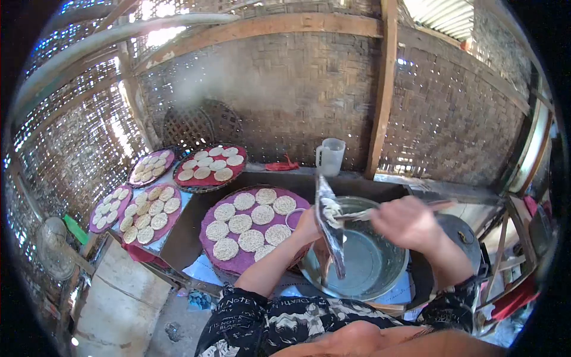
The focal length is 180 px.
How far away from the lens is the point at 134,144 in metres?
0.967

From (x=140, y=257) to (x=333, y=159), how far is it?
1080 mm

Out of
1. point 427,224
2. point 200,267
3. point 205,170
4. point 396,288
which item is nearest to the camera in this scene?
point 427,224

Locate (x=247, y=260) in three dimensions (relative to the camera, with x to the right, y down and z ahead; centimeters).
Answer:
(-11.3, 23.9, 49.5)

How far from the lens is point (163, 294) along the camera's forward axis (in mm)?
1062

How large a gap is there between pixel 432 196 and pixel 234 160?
1081 millimetres

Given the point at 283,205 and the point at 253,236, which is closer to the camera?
the point at 253,236

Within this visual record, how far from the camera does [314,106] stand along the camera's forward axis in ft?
2.524

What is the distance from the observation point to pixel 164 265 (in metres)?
0.620

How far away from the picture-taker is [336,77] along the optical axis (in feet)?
2.143

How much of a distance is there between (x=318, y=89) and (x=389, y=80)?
11.99 inches

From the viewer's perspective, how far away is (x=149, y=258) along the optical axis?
613 millimetres

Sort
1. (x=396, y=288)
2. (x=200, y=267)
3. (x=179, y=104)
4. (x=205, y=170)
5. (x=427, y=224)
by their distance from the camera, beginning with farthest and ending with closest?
(x=179, y=104) → (x=205, y=170) → (x=200, y=267) → (x=396, y=288) → (x=427, y=224)

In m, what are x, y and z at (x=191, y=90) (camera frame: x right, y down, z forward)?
(-0.518, -0.491, 0.827)

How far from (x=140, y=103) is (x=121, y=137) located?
0.268 m

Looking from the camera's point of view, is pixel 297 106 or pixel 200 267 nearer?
pixel 200 267

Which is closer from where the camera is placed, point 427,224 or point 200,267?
point 427,224

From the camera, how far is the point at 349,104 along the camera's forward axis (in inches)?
28.54

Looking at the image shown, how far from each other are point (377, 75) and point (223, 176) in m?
0.785

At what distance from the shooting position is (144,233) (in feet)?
1.689

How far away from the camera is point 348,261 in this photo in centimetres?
69.1

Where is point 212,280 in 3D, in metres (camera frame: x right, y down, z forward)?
(-0.303, 0.416, 0.628)

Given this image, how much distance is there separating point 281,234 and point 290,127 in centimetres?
53.2
